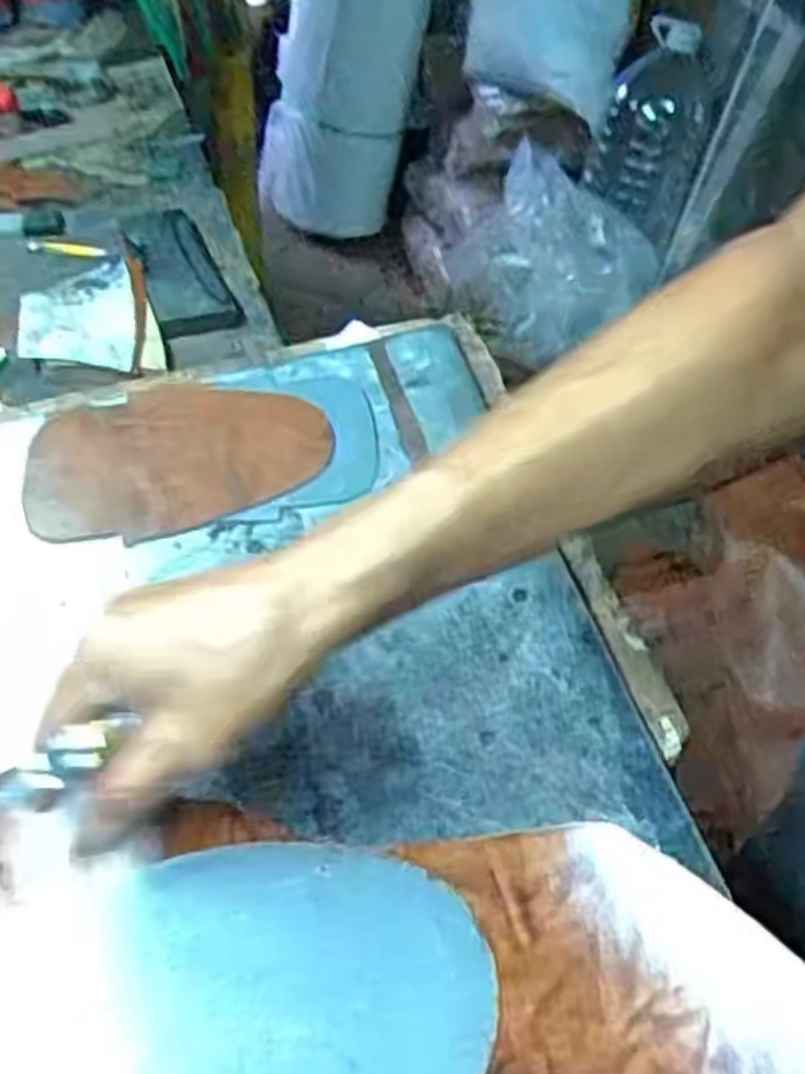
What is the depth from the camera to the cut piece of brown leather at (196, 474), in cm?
55.7
